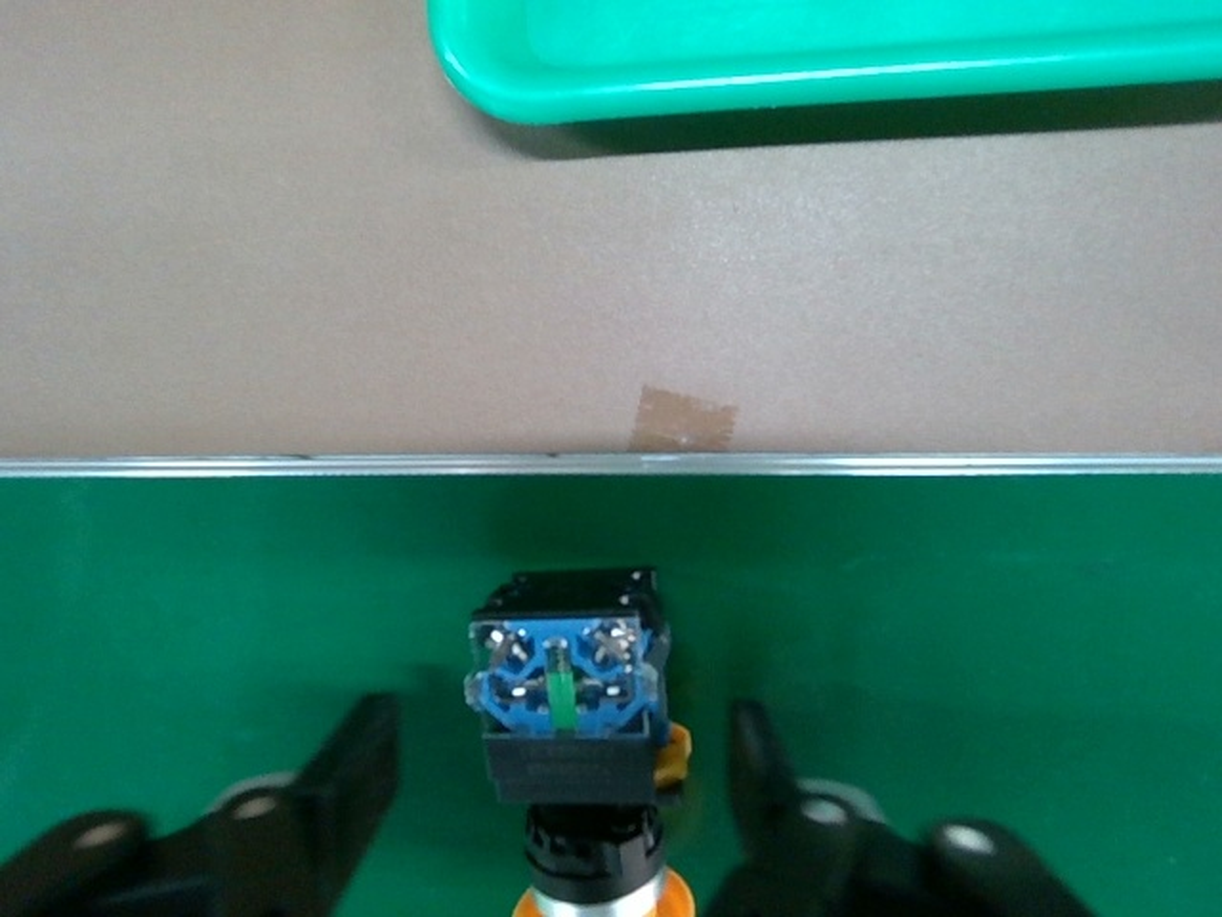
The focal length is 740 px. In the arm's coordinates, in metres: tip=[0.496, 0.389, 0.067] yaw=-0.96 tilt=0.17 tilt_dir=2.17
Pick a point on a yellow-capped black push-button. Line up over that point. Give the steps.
Yellow-capped black push-button: pixel (564, 719)
Going straight down, the gripper lands at: (567, 730)
Offset right in the picture ~ 0.007 m
Offset up in the picture ~ 0.017 m
Picture right, in the arm's axes = (cos(yaw), sin(yaw)) = (cos(-0.96), sin(-0.96)) = (0.574, -0.819)
Picture up, in the arm's axes = (-sin(yaw), cos(yaw)) = (0.819, 0.574)
Move = offset right * picture right + offset up * picture up = 0.007 * (0.574, -0.819) + 0.017 * (0.819, 0.574) = (0.018, 0.004) m
Target = tip + move = (0.496, 0.389) + (0.018, 0.004) = (0.514, 0.393) m
Distance to move = sqrt(0.018**2 + 0.004**2) = 0.018 m
Lined up already (within 0.02 m)? 0.018 < 0.02, so yes
